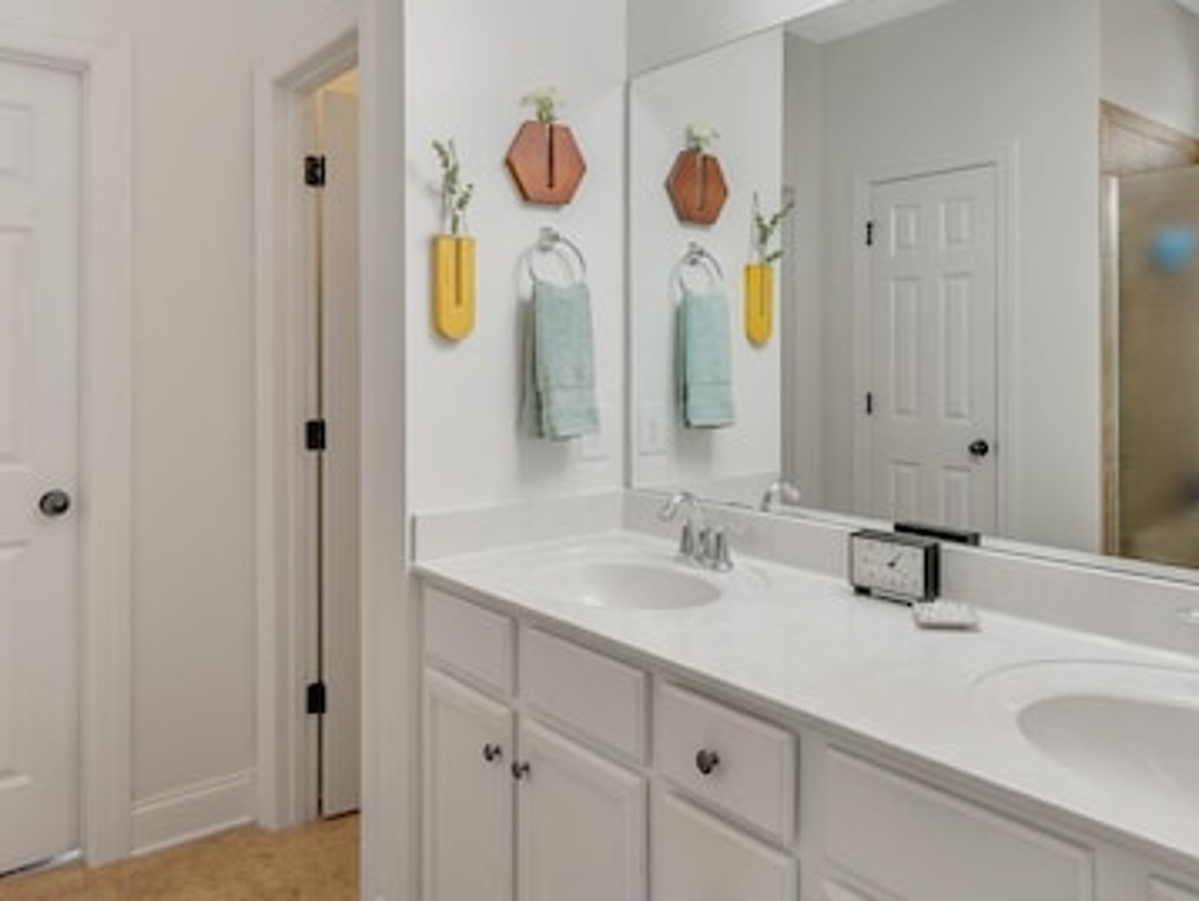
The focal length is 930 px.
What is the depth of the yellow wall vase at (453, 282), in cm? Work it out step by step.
Endpoints: (453, 233), (452, 343)
Real size ≈ 22.3 cm
Apparent size = √((453 − 452)² + (343 − 233)²) = 110 px
Depth = focal length × real size ÷ apparent size = 930 × 22.3 ÷ 110 = 188.5 cm
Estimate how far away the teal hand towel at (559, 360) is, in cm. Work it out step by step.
Endpoints: (556, 280), (560, 441)
Real size ≈ 34.8 cm
Apparent size = √((560 − 556)² + (441 − 280)²) = 161 px
Depth = focal length × real size ÷ apparent size = 930 × 34.8 ÷ 161 = 201.0 cm
